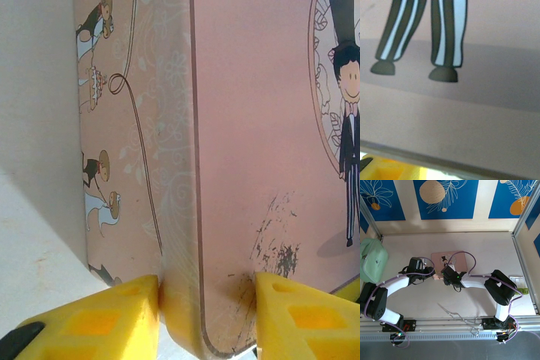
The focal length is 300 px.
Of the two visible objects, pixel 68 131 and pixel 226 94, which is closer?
pixel 226 94

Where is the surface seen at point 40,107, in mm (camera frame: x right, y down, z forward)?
(-61, -32, 132)

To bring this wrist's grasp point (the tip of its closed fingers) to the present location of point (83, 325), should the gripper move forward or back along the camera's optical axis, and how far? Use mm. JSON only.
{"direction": "back", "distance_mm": 25}

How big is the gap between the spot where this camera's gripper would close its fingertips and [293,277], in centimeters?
3.8

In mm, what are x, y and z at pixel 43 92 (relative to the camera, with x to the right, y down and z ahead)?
(-60, -39, 133)

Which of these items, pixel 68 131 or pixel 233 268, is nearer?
pixel 233 268

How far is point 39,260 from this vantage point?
13.4 centimetres

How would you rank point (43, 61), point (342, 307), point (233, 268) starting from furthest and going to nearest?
point (43, 61) > point (233, 268) > point (342, 307)

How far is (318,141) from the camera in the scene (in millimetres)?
116

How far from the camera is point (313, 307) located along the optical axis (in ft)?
0.223

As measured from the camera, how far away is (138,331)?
0.217 ft

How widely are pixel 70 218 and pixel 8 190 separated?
2.8 centimetres

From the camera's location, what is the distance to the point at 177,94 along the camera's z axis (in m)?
0.079

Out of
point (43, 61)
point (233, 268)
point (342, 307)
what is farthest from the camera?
point (43, 61)

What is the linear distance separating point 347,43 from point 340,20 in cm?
1.1

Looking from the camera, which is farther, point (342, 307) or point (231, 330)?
point (231, 330)

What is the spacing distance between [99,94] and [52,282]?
3.41 inches

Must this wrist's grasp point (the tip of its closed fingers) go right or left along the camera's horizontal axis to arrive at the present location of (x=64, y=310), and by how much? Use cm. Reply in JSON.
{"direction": "left", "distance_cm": 3.5}

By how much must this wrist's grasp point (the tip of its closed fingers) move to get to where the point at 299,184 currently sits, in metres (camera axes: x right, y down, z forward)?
(0.037, -0.033, 0.015)

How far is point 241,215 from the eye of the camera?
88 millimetres

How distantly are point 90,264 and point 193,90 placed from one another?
0.102m

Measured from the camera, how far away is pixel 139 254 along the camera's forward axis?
102mm

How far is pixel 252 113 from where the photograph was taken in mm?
90

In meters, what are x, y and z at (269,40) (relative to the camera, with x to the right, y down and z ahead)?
(0.030, -0.046, 0.095)

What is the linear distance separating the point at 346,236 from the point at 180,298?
94 millimetres

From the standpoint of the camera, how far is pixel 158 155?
0.088m

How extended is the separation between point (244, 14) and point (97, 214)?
95 mm
